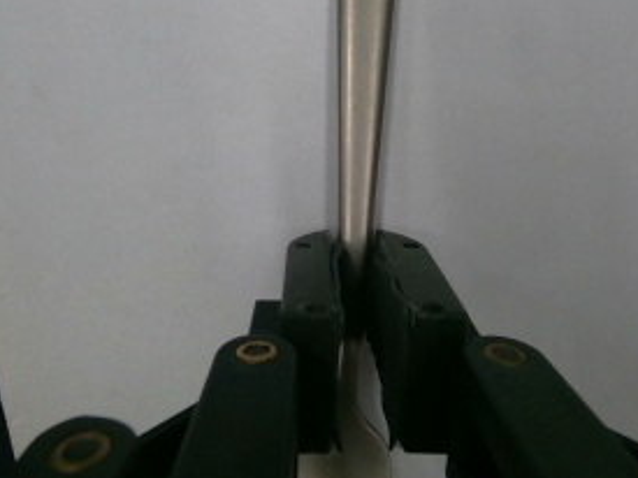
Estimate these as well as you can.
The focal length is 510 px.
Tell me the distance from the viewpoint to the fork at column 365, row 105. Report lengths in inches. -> Around 3.6 inches
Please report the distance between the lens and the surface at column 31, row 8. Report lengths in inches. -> Around 3.9 inches
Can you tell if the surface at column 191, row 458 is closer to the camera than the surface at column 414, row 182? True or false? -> True
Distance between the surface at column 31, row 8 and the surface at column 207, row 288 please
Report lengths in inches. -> Around 2.6 inches
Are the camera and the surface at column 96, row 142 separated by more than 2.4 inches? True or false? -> True
